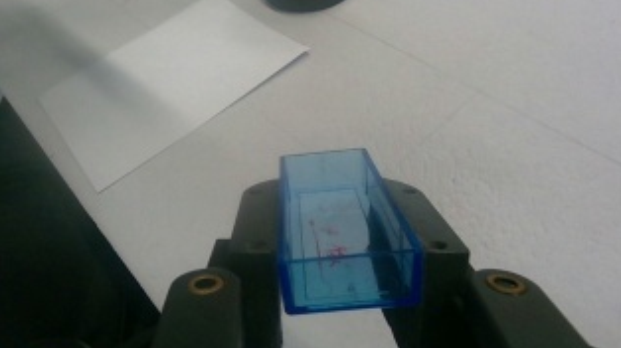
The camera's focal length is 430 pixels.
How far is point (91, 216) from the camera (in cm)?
22.8
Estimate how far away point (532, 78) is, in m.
0.237
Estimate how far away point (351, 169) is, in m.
0.132
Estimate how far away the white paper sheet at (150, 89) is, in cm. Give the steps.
Real span ≈ 14.8 cm
Edge pixels: (70, 143), (256, 20)
Span in the image = √((256 - 70)² + (143 - 20)²) = 223 px
Depth = focal length · real span / span in the image = 430 · 14.8 / 223 = 28.5 cm
